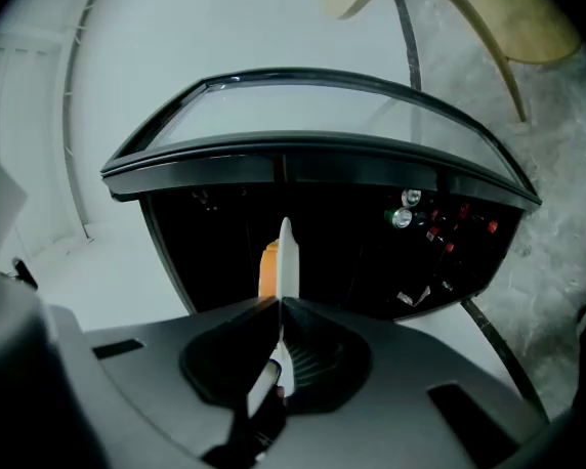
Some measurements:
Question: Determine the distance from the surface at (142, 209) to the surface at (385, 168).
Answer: 34.0 centimetres

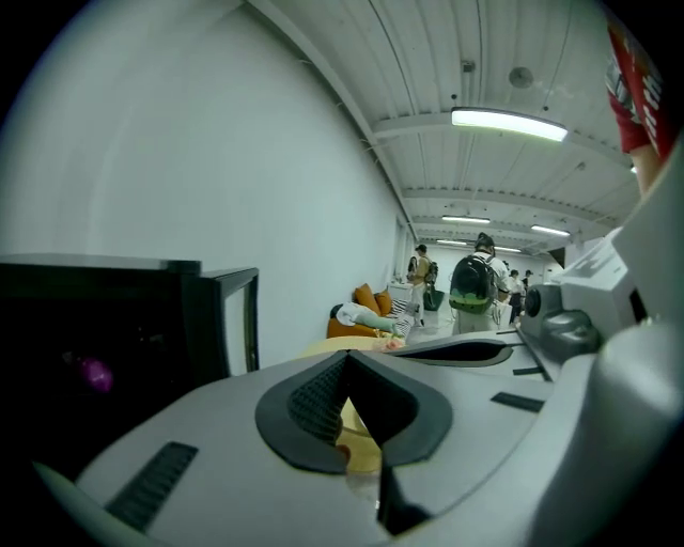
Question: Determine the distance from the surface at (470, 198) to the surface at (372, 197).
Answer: 214.8 centimetres

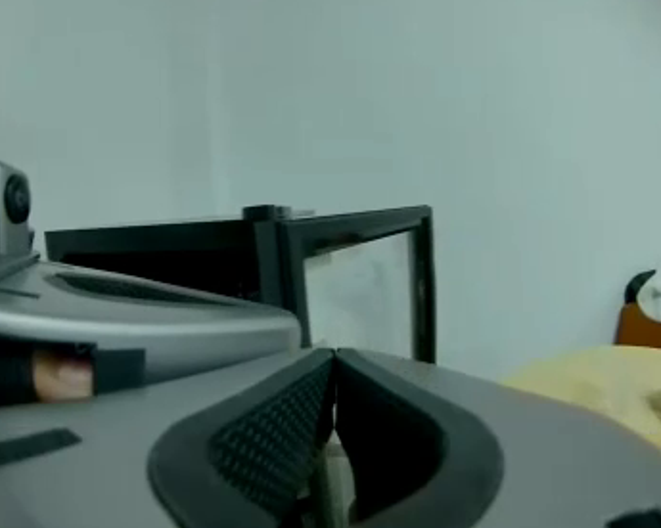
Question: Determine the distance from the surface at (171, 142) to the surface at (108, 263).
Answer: 67.1 centimetres

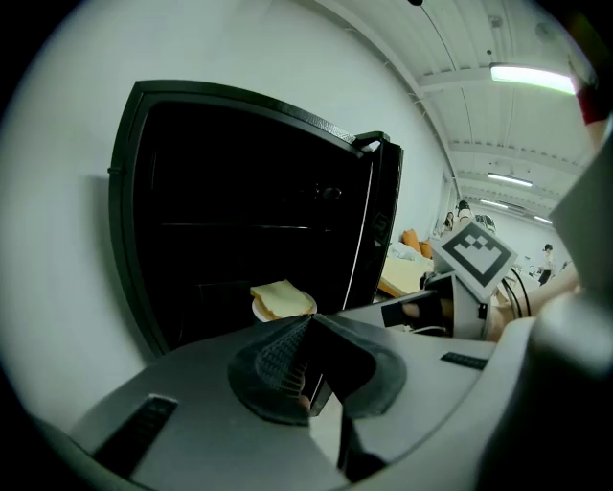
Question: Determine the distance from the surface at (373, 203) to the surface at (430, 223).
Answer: 335.0 centimetres

